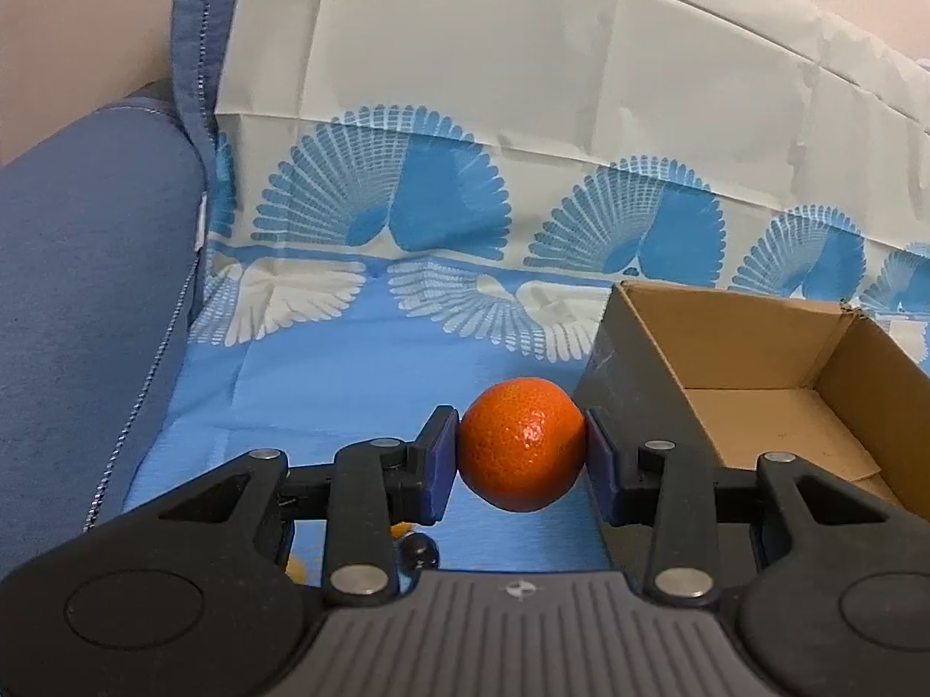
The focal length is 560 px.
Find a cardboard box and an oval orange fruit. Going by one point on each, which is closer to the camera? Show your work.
Cardboard box: at (740, 374), depth ≈ 49.0 cm
Oval orange fruit: at (522, 438), depth ≈ 13.4 cm
Depths: 13.4 < 49.0
Closer: oval orange fruit
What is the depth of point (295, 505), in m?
0.09
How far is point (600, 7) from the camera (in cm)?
54.9
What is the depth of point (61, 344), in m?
0.22
